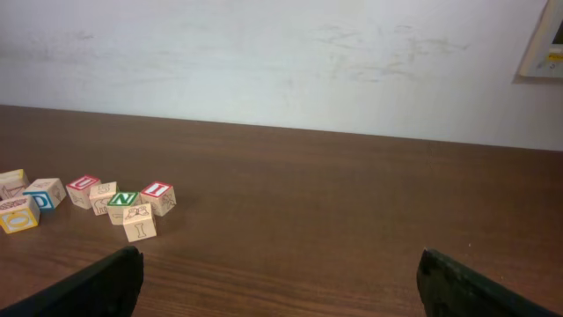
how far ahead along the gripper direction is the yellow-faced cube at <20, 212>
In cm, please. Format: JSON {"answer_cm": 20.3}
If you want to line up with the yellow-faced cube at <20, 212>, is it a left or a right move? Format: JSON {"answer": "left"}
